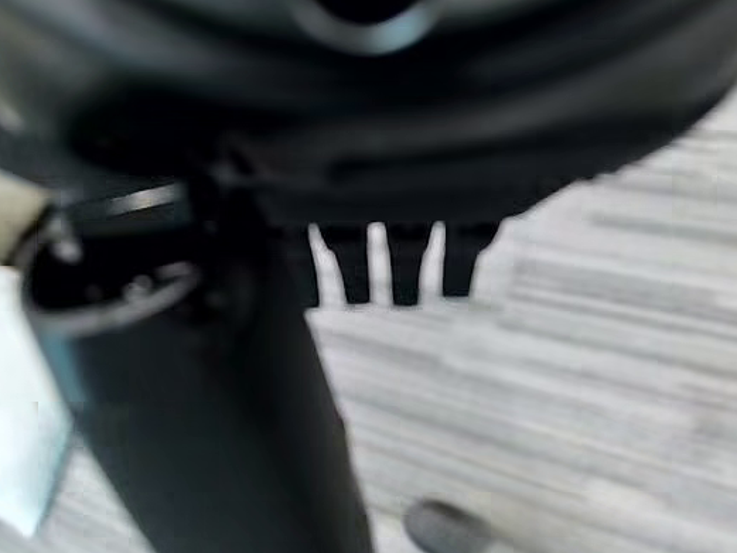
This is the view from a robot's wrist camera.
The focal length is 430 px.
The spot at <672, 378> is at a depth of 52.8 centimeters.
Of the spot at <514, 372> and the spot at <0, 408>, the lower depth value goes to the spot at <514, 372>.
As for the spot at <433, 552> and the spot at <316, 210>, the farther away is the spot at <433, 552>.
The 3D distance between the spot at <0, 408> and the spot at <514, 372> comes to 79.6 centimeters.
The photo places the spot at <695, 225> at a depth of 60.0 centimeters.
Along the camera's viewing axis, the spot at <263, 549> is 8.4 centimeters out.
